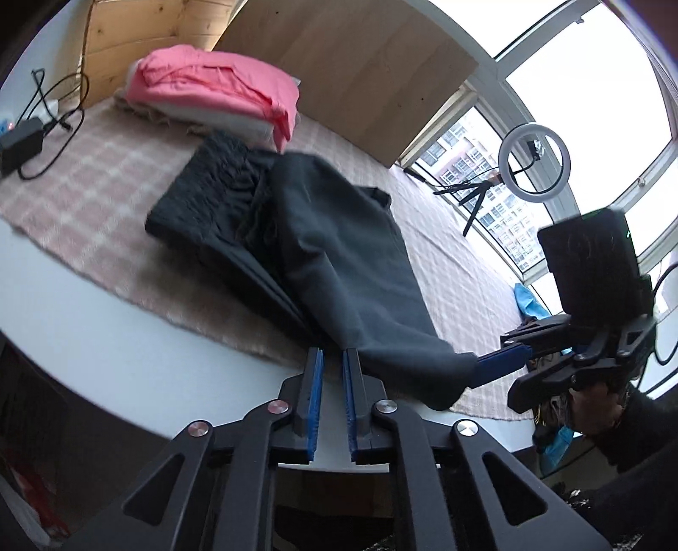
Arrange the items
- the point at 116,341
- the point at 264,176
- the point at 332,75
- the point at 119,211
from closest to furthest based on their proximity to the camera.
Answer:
1. the point at 116,341
2. the point at 119,211
3. the point at 264,176
4. the point at 332,75

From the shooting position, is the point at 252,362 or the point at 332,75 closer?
the point at 252,362

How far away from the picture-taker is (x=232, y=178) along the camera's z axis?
21.0 centimetres

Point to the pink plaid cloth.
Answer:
[98, 170]

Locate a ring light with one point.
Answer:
(534, 161)

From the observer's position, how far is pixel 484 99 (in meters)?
0.490

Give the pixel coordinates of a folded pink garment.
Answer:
[220, 85]

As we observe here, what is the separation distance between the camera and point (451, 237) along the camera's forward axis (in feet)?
1.971

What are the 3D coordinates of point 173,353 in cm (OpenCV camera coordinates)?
(-10.9, 4.5, 14.6)

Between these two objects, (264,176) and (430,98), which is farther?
(430,98)

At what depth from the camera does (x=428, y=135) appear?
24.01 inches

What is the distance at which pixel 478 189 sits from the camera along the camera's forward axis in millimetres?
660

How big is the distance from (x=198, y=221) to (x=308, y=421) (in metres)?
0.156

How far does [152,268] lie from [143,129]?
0.706 feet

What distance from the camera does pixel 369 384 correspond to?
3.75 inches

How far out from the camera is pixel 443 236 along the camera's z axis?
563mm

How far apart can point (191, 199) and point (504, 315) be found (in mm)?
715

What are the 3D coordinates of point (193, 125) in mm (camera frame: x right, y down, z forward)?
(-181, -203, 245)

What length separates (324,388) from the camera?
20.0 cm

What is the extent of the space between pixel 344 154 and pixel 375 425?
507 mm
